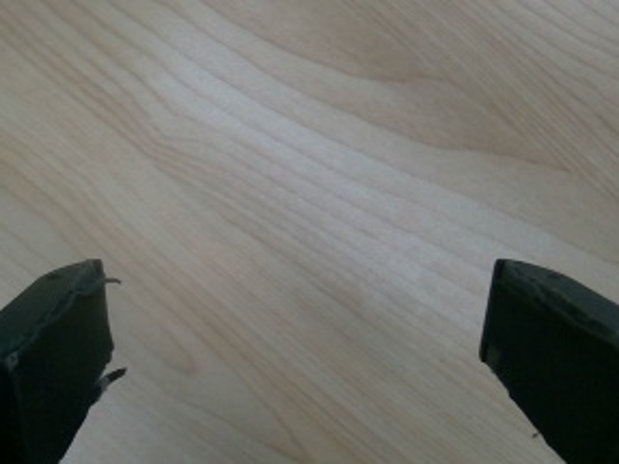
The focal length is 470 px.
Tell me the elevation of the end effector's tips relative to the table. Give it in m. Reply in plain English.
The tips are 0.048 meters up.
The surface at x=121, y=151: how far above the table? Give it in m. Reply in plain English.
Its height is 0.000 meters.
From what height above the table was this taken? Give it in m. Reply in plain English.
The camera is at 0.161 meters.
